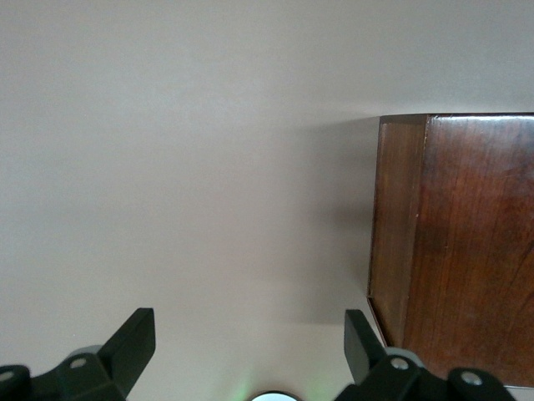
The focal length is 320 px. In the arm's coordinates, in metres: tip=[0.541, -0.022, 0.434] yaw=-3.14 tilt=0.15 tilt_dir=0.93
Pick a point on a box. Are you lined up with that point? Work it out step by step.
Box: at (466, 251)
Where the gripper would land: (286, 187)
Gap right in the image ~ 0.221 m
Gap up in the image ~ -0.042 m
Image right, in the arm's axes = (cos(yaw), sin(yaw)) = (cos(-3.14), sin(-3.14)) = (-1.000, -0.002)
Image up, in the arm's axes = (-sin(yaw), cos(yaw)) = (0.002, -1.000)
Move = gap right * image right + gap up * image up = 0.221 * (-1.000, -0.002) + (-0.042) * (0.002, -1.000) = (-0.221, 0.042) m
Goal = tip + move = (0.541, -0.022) + (-0.221, 0.042) = (0.320, 0.020) m
Length of the move = sqrt((-0.221)**2 + 0.042**2) = 0.225 m
Lined up (within 0.02 m)? 0.225 >= 0.02, so no
